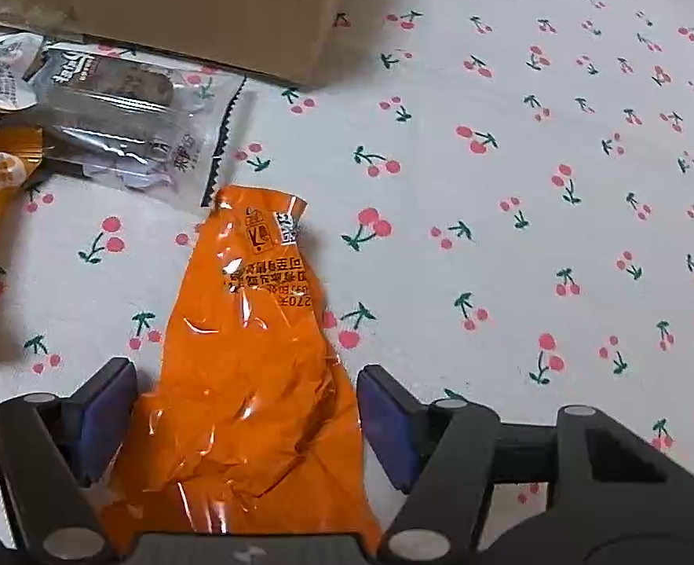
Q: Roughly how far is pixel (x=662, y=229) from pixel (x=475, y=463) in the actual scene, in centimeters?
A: Approximately 19.3 cm.
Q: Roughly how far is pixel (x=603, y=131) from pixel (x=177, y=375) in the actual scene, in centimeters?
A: Approximately 21.1 cm.
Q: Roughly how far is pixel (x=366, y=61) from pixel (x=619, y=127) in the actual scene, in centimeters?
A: Approximately 12.2 cm.
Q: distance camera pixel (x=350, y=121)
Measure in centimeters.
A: Approximately 21.4 cm.
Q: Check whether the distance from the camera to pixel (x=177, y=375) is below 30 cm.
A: Yes.
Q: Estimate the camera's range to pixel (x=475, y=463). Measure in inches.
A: Approximately 3.1 in.
